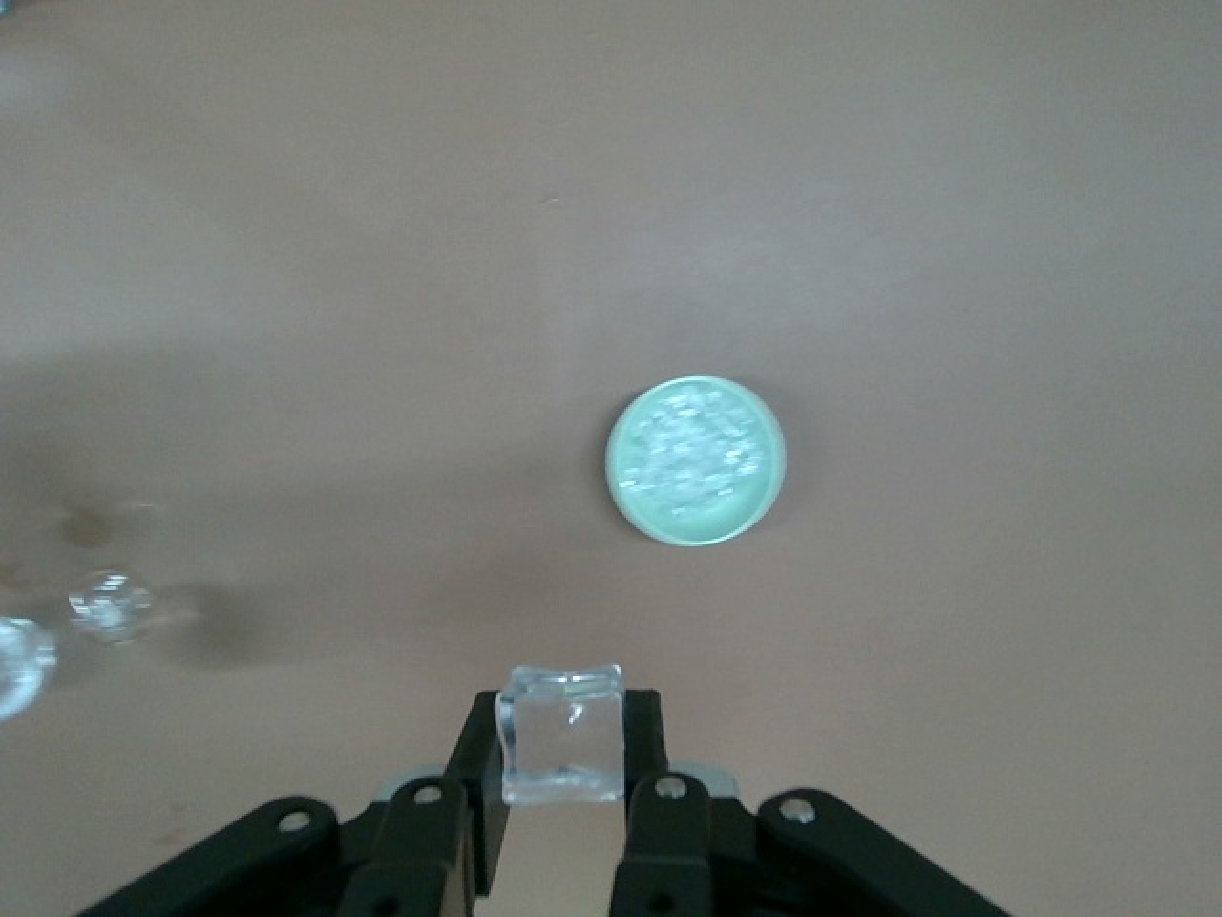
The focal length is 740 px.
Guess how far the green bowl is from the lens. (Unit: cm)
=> About 60.3 cm.
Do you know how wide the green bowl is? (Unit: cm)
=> About 14.0 cm.
